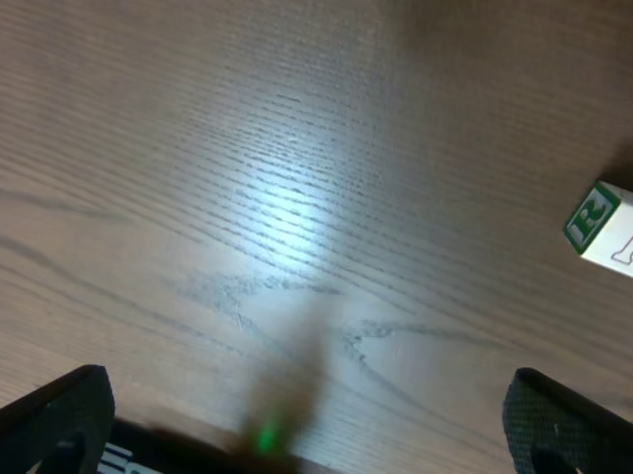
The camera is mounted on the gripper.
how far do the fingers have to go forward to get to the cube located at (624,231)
Approx. 93 millimetres.
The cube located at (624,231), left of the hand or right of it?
Looks like right.
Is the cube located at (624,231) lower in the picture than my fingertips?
No.
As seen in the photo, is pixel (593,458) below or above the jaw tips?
Pixel (593,458) appears below the jaw tips in the photo.
